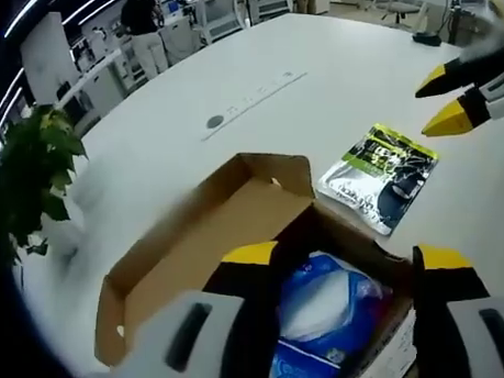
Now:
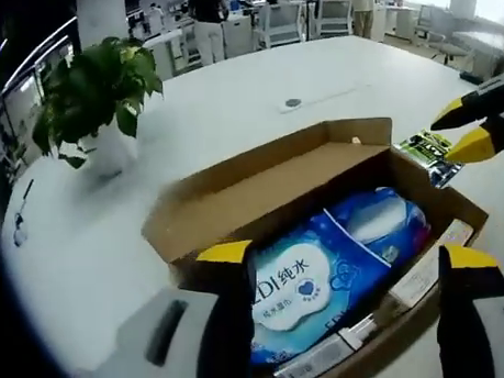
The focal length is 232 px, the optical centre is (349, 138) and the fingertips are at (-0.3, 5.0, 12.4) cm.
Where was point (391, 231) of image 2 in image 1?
[332, 324]
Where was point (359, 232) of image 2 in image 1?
[295, 325]
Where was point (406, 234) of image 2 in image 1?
[353, 325]
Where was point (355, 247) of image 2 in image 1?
[291, 352]
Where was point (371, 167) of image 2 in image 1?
[297, 230]
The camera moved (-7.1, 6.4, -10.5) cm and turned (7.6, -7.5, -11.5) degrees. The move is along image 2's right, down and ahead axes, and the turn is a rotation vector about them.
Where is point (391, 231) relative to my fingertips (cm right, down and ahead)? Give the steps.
Match in image 1: (332, 324)
Lens distortion: too large to triangulate
Estimated depth ≈ 22.7 cm
Right of the camera ≈ 4.4 cm
Down from the camera ≈ 9.7 cm
Offset = (right, down, depth) − fingertips = (4.4, 9.7, 22.7) − (-0.3, 5.0, 12.4) = (4.7, 4.7, 10.3) cm
Would the fingertips close on that exact spot? no
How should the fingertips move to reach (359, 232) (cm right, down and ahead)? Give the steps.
Match in image 1: (295, 325)
Lens distortion: too large to triangulate
Estimated depth ≈ 22.9 cm
Right of the camera ≈ 1.1 cm
Down from the camera ≈ 9.8 cm
Offset = (right, down, depth) − fingertips = (1.1, 9.8, 22.9) − (-0.3, 5.0, 12.4) = (1.4, 4.8, 10.5) cm
Would the fingertips close on that exact spot? no
